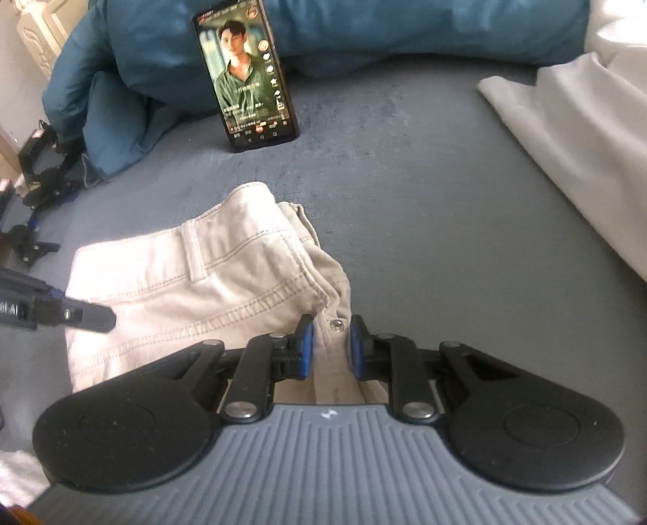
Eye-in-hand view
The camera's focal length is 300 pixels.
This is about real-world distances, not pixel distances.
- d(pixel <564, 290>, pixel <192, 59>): 0.359 m
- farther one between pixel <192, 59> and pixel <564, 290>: pixel <192, 59>
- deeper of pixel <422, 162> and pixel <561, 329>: pixel <422, 162>
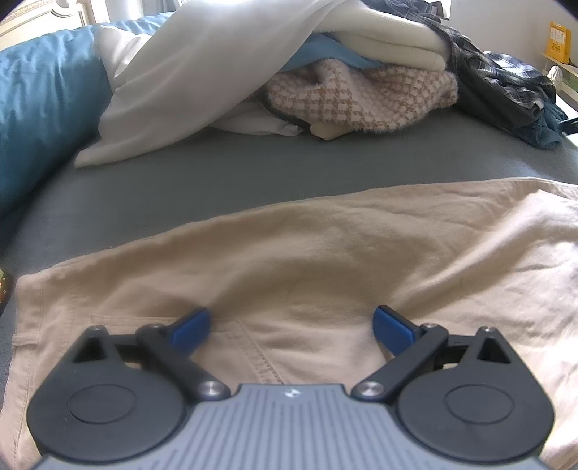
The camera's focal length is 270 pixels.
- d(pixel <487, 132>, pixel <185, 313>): 0.369 m
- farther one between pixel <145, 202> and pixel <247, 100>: pixel <247, 100>
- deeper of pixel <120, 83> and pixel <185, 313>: pixel <120, 83>
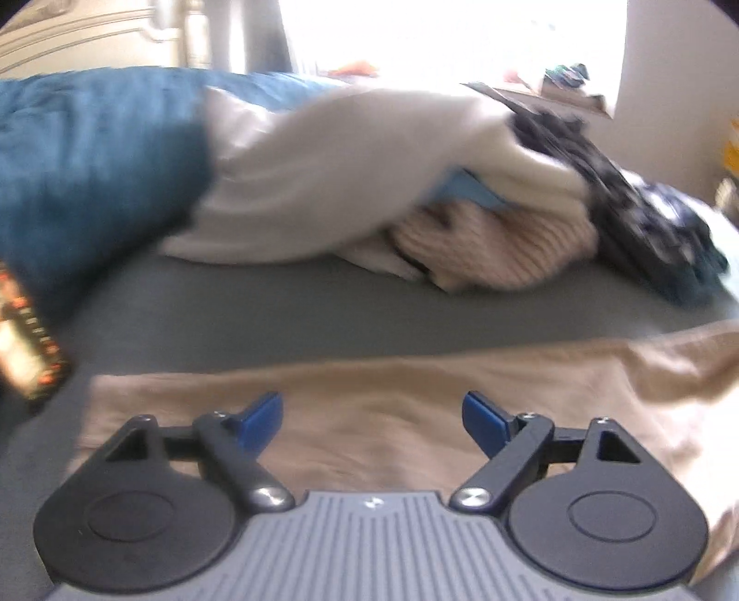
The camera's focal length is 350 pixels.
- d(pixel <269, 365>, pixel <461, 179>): 0.242 m
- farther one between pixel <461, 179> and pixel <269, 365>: pixel <461, 179>
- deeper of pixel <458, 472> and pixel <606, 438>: pixel <458, 472>
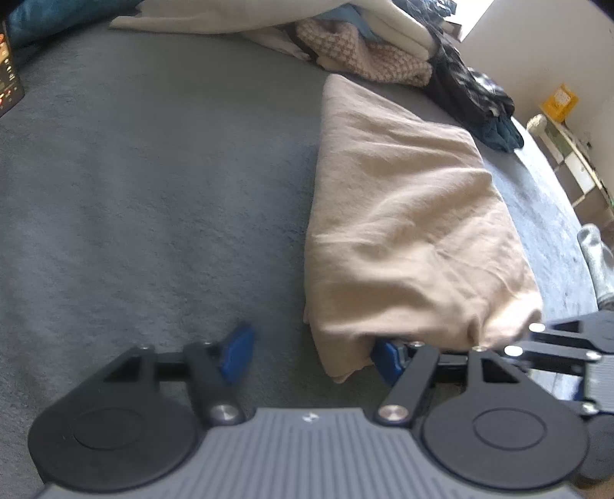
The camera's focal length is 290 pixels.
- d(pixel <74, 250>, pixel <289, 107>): 0.218 m
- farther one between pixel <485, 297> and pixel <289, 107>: pixel <289, 107>
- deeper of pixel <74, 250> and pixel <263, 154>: pixel <263, 154>
